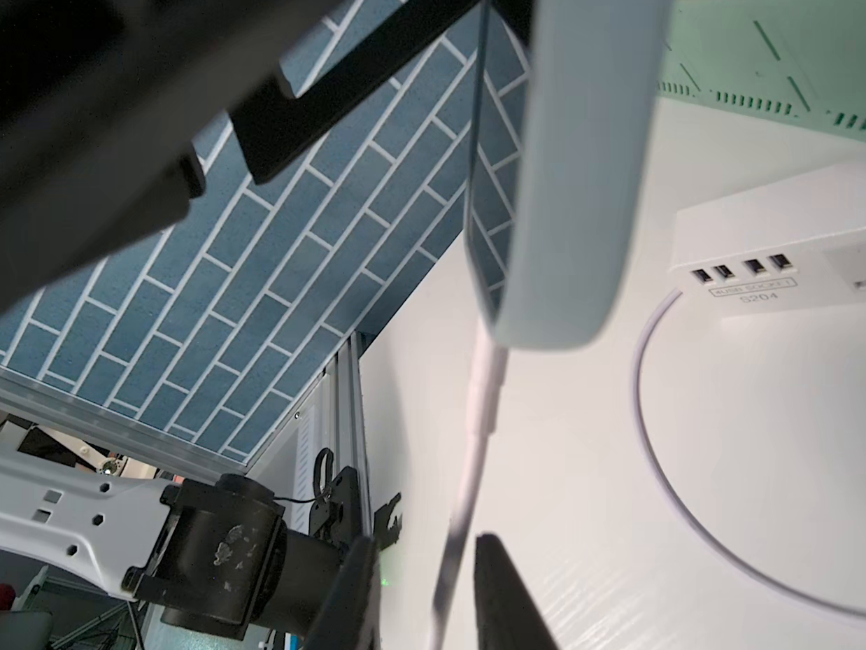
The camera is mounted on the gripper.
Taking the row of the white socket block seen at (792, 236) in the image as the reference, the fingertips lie below it.
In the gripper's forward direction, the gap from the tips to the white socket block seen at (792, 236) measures 11.1 cm.
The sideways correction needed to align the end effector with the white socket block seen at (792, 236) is 14.7 cm to the right.
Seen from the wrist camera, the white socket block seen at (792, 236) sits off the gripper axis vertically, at 2.0 cm up.
